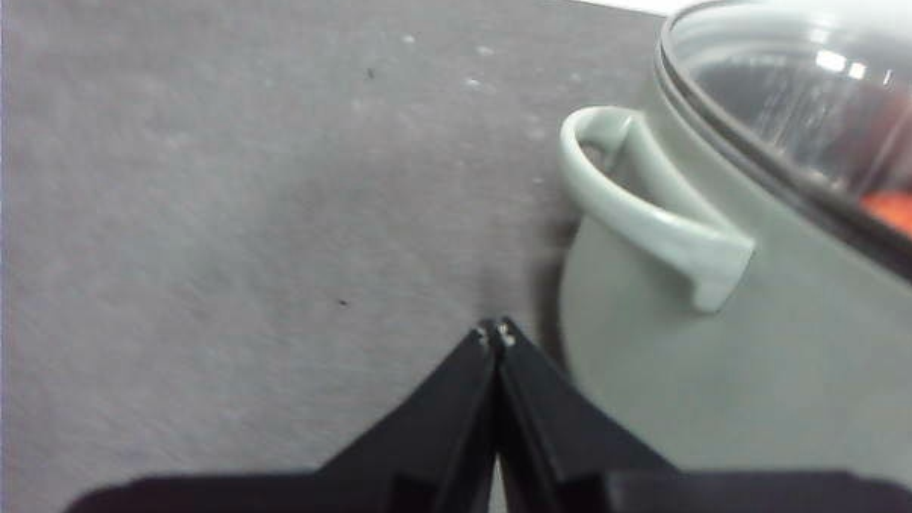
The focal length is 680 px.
First claim: the lid at pixel 847,111 is nearer the camera than the steamer at pixel 666,353. Second claim: the steamer at pixel 666,353 is nearer the camera than the lid at pixel 847,111. Which is false, the second claim or the first claim?
the first claim
If this photo were flipped vertically, which side of the steamer at pixel 666,353 would the lid at pixel 847,111 appear on, right or left?
right
If I poke the steamer at pixel 666,353 on its right side, will it slide toward the centre of the photo?
yes
Between saying the lid at pixel 847,111 is on the photo's right and saying it is on the photo's left, which is accurate, the first or the second?
the first
Is `depth(the lid at pixel 847,111) - depth(the steamer at pixel 666,353)` positive or negative?
positive
